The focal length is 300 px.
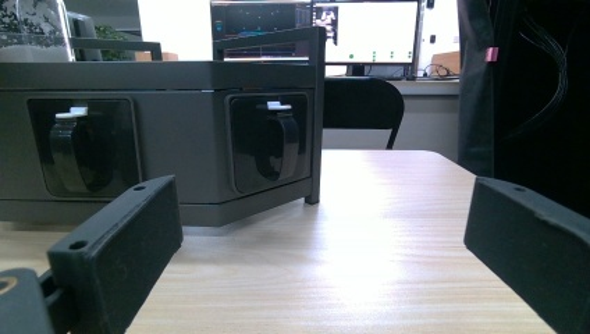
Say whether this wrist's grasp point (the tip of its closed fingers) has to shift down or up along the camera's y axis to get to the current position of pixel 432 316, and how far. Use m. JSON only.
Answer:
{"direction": "down", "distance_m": 0.059}

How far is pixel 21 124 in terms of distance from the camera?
18.9 centimetres

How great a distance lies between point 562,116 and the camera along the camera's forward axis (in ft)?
3.68

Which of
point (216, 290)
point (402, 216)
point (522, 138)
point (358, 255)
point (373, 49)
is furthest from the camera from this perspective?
point (373, 49)

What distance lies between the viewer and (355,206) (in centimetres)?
25.8

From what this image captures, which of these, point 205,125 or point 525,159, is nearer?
point 205,125

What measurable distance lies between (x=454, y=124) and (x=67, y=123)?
1742 mm

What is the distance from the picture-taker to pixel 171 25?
3.81 m

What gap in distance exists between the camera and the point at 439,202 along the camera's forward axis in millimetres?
269

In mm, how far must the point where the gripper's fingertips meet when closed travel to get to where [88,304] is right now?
76

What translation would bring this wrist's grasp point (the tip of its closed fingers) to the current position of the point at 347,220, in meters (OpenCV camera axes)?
(0.031, 0.034, 0.118)

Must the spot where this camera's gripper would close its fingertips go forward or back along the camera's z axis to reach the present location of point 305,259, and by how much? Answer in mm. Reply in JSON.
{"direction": "forward", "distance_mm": 64}

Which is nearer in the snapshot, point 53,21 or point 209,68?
point 209,68

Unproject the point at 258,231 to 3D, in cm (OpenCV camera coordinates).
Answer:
(-2.6, 4.5, 21.3)

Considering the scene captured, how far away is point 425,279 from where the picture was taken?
158 millimetres

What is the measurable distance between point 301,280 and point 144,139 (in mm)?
123

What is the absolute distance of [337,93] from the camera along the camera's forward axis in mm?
987

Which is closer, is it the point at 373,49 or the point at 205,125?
the point at 205,125

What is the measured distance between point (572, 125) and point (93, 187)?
1.49 m

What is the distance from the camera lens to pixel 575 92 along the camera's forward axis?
42.77 inches

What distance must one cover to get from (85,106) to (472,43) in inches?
58.06

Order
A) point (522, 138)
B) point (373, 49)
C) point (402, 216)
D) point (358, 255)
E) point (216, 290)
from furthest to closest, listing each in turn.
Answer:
point (373, 49)
point (522, 138)
point (402, 216)
point (358, 255)
point (216, 290)

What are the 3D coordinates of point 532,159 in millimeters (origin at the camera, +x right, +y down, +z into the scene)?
(965, -31, 1219)

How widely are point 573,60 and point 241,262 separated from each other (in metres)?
1.45

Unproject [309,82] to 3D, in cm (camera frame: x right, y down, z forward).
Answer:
(1.1, -6.1, 21.9)

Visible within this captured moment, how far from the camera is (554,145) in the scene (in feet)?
3.81

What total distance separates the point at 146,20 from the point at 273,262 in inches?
180.07
